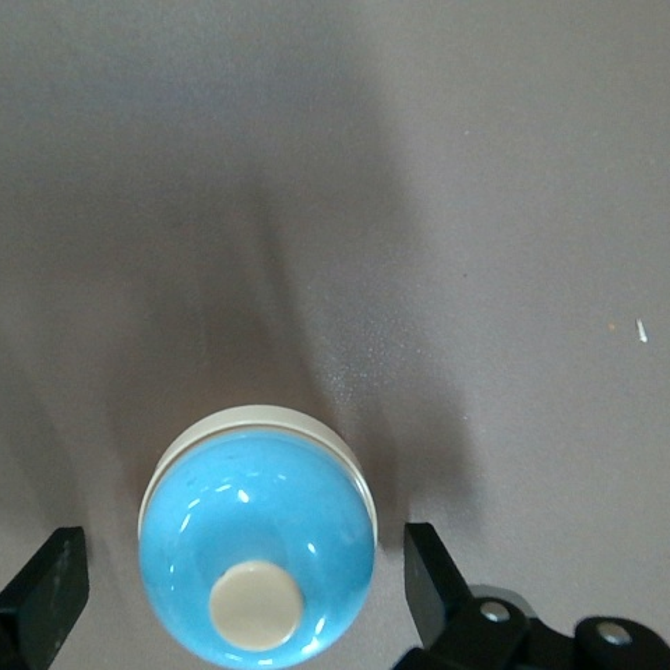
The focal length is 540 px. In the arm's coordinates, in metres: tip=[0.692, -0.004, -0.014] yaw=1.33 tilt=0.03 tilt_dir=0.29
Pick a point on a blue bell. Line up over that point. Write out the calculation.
Blue bell: pixel (258, 545)
Spot straight below the gripper: (245, 533)
Offset right in the picture ~ 0.005 m
Offset up in the picture ~ 0.025 m, after correcting for the viewing angle (in raw pixels, the point is below the landing spot)
Picture right, in the arm's axes = (cos(yaw), sin(yaw)) = (cos(1.33), sin(1.33)) = (0.238, 0.971)
Picture up, in the arm's axes = (-sin(yaw), cos(yaw)) = (-0.971, 0.238)
Move = offset right * picture right + offset up * picture up = 0.005 * (0.238, 0.971) + 0.025 * (-0.971, 0.238) = (-0.023, 0.011) m
New position = tip + move = (0.692, -0.004) + (-0.023, 0.011) = (0.669, 0.007) m
Distance to move = sqrt((-0.023)**2 + 0.011**2) = 0.025 m
Already lined up (within 0.02 m)? 0.025 >= 0.02, so no
